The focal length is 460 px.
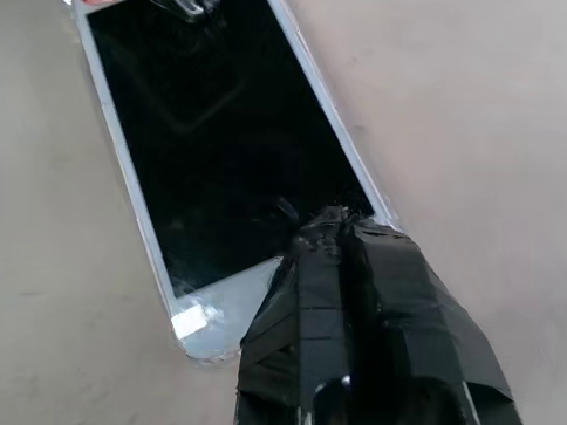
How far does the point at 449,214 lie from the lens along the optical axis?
0.407 ft

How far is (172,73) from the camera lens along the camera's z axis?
0.136 meters

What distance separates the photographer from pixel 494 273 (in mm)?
120

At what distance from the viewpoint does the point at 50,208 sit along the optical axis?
0.431 ft

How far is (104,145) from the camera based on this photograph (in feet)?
0.444

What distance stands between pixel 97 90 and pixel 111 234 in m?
0.043

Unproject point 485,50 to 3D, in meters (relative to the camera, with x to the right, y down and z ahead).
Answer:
(0.061, -0.049, 0.137)

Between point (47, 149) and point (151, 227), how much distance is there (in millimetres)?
43

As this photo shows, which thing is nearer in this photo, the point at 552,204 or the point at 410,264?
the point at 410,264

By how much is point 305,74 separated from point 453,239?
63mm

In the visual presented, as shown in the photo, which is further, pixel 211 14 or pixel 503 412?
pixel 211 14

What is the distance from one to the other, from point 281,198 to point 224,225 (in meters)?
0.017

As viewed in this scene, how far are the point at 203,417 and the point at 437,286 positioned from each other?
0.242 ft

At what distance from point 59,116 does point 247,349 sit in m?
0.108

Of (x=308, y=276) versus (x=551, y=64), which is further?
(x=551, y=64)

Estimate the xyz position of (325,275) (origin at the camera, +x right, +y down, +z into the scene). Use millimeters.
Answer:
(6, 9, 70)

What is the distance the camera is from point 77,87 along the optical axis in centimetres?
14.1

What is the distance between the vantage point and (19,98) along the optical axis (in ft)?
0.463

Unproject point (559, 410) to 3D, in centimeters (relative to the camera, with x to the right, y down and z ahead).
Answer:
(6.7, 4.8, 11.1)

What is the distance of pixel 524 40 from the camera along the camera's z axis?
137 millimetres

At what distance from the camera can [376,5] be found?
0.466 ft
